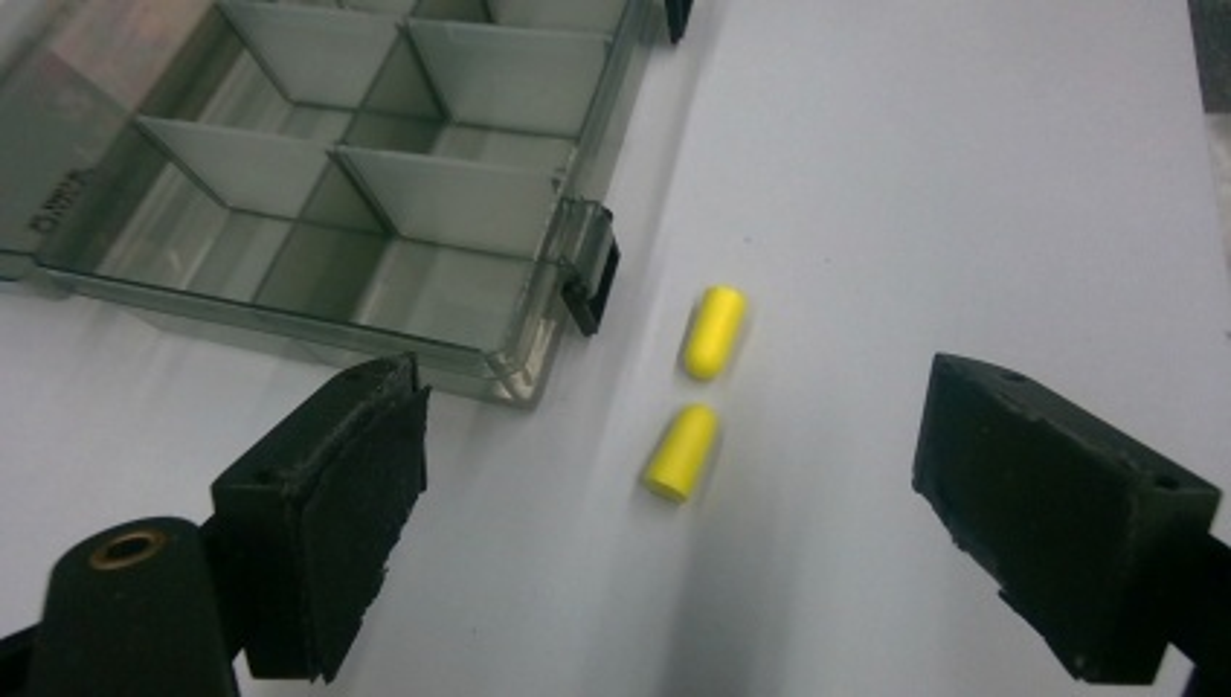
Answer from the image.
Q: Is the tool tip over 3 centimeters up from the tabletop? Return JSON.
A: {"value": true}
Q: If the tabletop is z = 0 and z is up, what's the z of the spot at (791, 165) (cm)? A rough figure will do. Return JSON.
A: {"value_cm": 0}
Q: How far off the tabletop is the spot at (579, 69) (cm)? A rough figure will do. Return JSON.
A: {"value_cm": 3}
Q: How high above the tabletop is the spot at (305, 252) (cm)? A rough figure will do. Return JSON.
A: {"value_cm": 4}
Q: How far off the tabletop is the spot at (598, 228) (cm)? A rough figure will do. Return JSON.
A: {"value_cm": 3}
